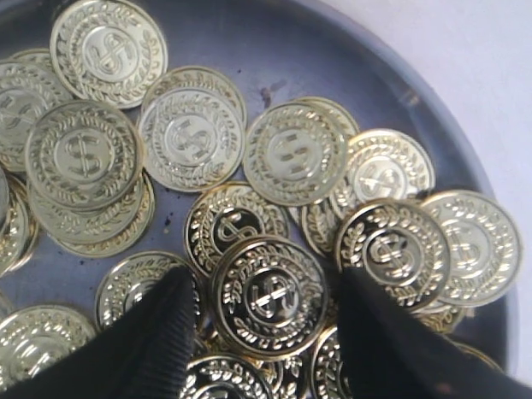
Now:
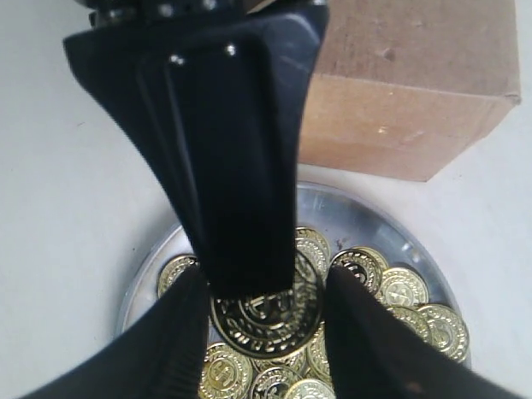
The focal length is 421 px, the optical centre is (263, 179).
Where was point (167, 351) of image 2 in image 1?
on the gripper
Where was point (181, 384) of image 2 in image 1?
on the gripper
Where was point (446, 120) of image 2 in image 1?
out of view
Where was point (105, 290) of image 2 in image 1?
out of view
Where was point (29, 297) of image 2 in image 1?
out of view
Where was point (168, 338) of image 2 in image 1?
on the gripper
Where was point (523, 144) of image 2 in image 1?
out of view
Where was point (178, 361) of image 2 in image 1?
on the gripper
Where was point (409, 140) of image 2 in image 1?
out of view
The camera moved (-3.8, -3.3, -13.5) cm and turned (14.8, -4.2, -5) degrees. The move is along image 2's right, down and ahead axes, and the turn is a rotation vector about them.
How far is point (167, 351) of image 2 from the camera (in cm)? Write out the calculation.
In image 1: it moves with the camera, so can't triangulate
Estimated depth ≈ 7.4 cm
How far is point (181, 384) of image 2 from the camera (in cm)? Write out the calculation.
In image 1: it moves with the camera, so can't triangulate
Estimated depth ≈ 8.7 cm
